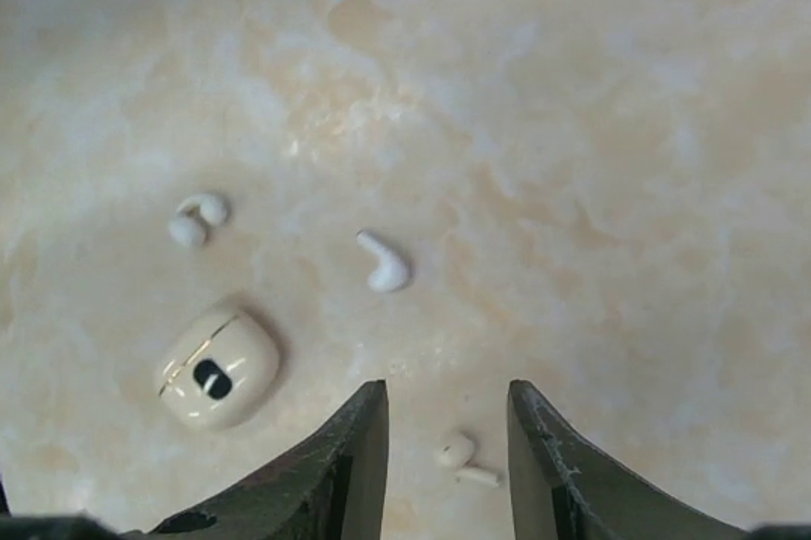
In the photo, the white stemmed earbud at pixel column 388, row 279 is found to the left of the gripper.
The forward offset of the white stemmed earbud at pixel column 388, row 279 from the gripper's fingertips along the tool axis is 12 centimeters.
